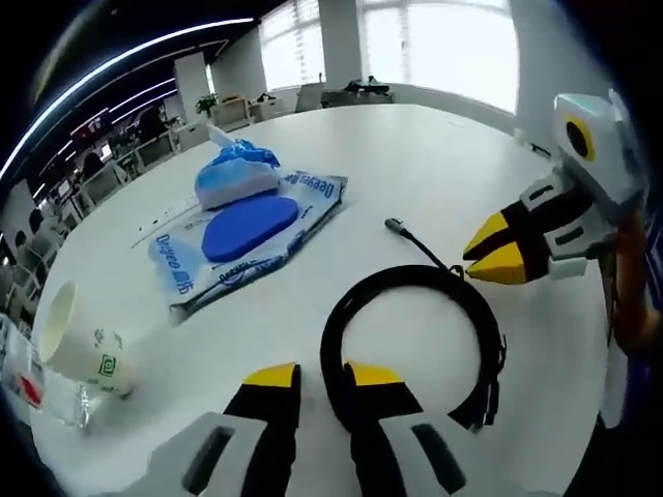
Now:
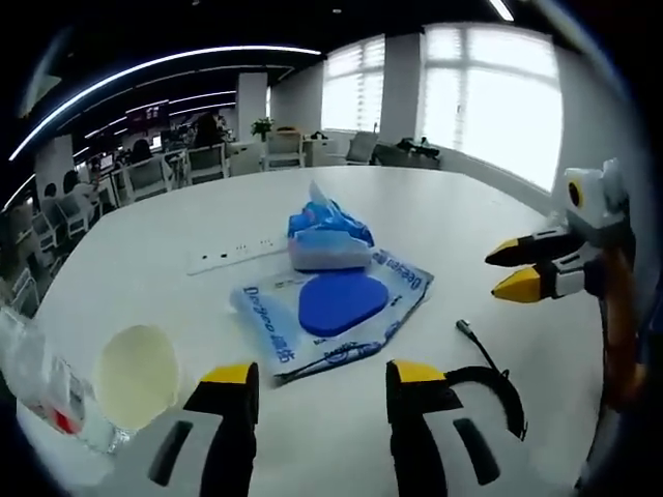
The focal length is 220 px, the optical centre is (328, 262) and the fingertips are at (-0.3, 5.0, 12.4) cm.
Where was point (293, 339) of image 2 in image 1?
[194, 271]
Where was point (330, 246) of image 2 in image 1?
[231, 177]
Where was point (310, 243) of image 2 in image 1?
[211, 180]
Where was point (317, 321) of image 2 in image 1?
[217, 249]
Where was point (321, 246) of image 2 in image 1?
[222, 180]
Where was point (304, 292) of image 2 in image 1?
[209, 227]
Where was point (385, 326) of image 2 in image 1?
[290, 238]
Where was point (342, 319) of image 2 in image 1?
[242, 241]
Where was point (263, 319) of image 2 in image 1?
[168, 258]
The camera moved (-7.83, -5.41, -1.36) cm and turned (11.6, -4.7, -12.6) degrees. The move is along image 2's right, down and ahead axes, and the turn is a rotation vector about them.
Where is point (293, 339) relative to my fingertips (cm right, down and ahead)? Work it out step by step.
Same point in image 1: (194, 271)
Lens distortion: too large to triangulate
Depth ≈ 19.7 cm
Right of the camera ≈ -3.3 cm
Down from the camera ≈ 7.3 cm
From the fingertips = (right, down, depth) - fingertips = (-3.3, 7.3, 19.7) - (-0.3, 5.0, 12.4) = (-3.0, 2.3, 7.3) cm
Between the fingers? no
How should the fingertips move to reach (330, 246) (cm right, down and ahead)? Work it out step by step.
Same point in image 1: (231, 177)
Lens distortion: too large to triangulate
Depth ≈ 26.8 cm
Right of the camera = (x - centre x) * depth / focal length = (330 - 328) * 26.8 / 220 = 0.2 cm
Down from the camera = (y - centre y) * depth / focal length = (246 - 262) * 26.8 / 220 = -1.9 cm
From the fingertips = (right, down, depth) - fingertips = (0.2, -1.9, 26.8) - (-0.3, 5.0, 12.4) = (0.5, -6.9, 14.4) cm
Between the fingers? no
